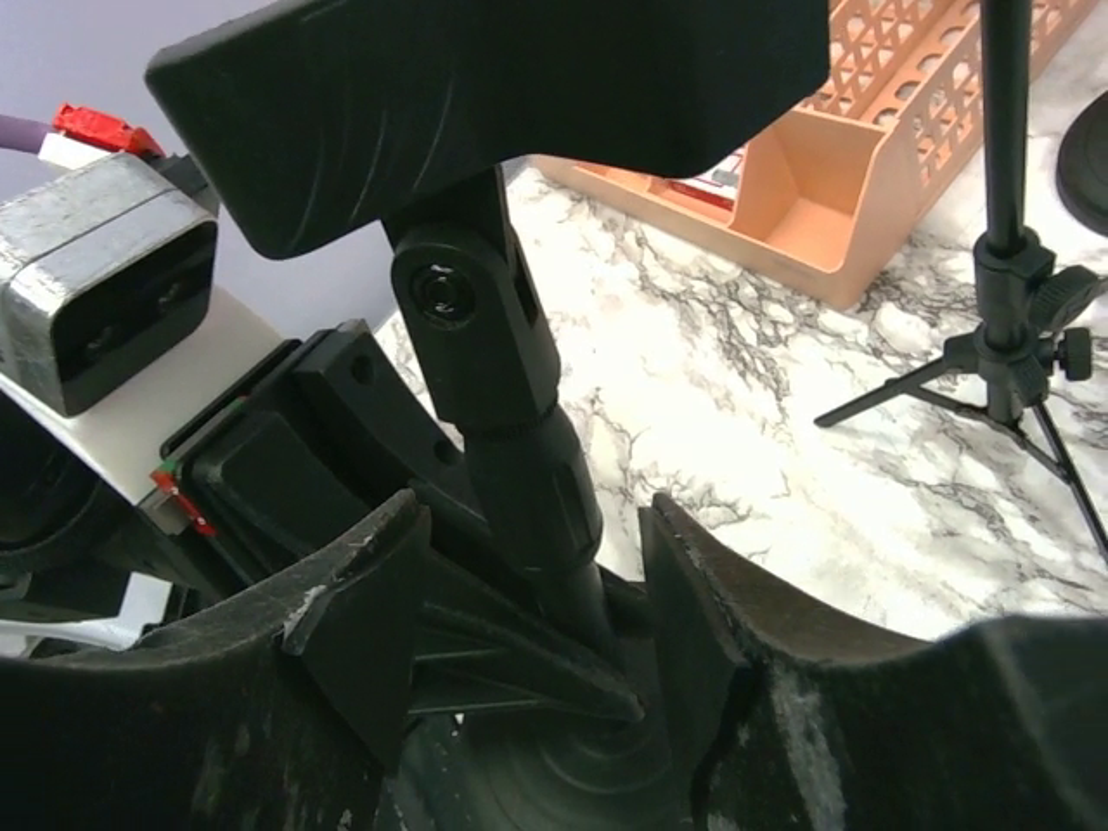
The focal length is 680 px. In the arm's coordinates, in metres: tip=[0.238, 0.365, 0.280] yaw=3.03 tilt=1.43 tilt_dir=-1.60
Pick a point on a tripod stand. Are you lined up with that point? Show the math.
Tripod stand: pixel (1029, 303)
Where the gripper would land if it went straight down: (532, 509)
Error right in the image ≈ 0.124 m
Error up in the image ≈ 0.087 m
Image right, in the arm's axes = (cos(yaw), sin(yaw)) = (cos(3.03), sin(3.03)) = (-0.994, 0.111)
Image up, in the arm's axes = (-sin(yaw), cos(yaw)) = (-0.111, -0.994)
Move = error right * image right + error up * image up = 0.124 * (-0.994, 0.111) + 0.087 * (-0.111, -0.994) = (-0.133, -0.073) m
Goal = tip + move = (0.238, 0.365) + (-0.133, -0.073) = (0.105, 0.292) m
Distance to move = sqrt((-0.133)^2 + (-0.073)^2) = 0.152 m
Lined up (within 0.02 m)? 0.152 >= 0.02, so no
